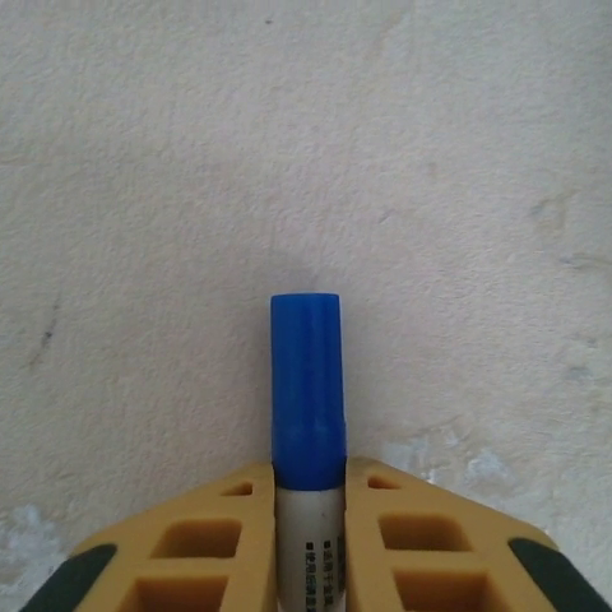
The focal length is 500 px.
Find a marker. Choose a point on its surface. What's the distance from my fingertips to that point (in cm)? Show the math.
Where the fingertips would meet: pixel (314, 491), depth ≈ 9.3 cm
Marker: pixel (306, 351), depth ≈ 8.5 cm
Ahead = object depth - fingertip depth = 8.5 - 9.3 = -0.8 cm
Right of the fingertips ≈ -0.1 cm
Down from the fingertips ≈ -2.7 cm
Total distance = sqrt(ahead^2 + right^2 + down^2) = sqrt((-0.8)^2 + (-0.1)^2 + (-2.7)^2) = 2.8 cm
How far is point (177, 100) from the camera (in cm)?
9.7
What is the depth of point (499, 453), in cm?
10.1
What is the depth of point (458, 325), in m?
0.101
